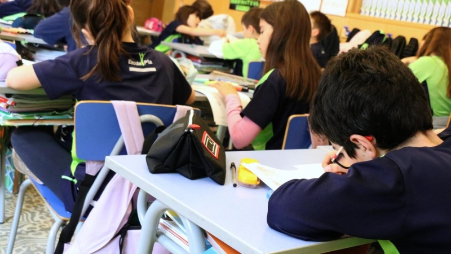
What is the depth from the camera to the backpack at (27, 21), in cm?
332.2
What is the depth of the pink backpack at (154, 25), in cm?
554.3
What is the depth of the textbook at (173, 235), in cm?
118.5
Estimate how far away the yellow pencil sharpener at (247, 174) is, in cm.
119.1
